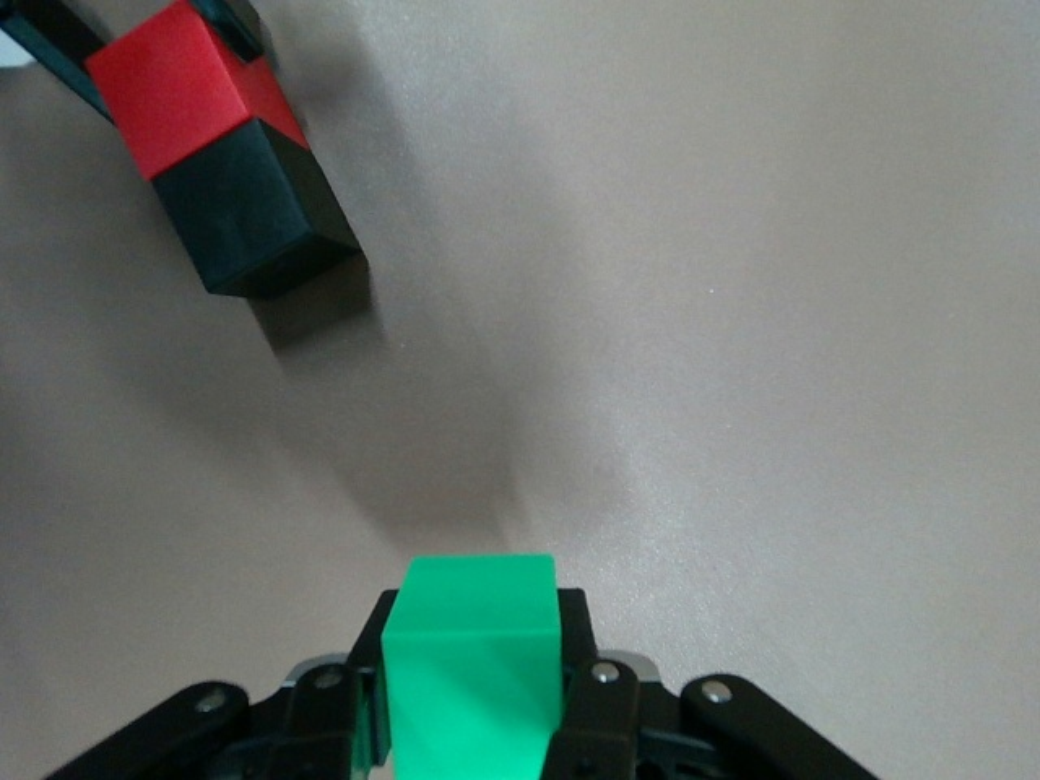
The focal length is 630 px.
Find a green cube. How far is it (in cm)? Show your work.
Location: (472, 634)
Endpoints: (385, 667), (561, 667)
Span in the image = 561 − 385 = 176 px
Real span ≈ 3.3 cm
Depth = focal length × real span / span in the image = 630 × 3.3 / 176 = 11.8 cm
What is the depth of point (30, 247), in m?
0.198
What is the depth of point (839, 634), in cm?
20.8
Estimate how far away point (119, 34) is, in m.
0.197
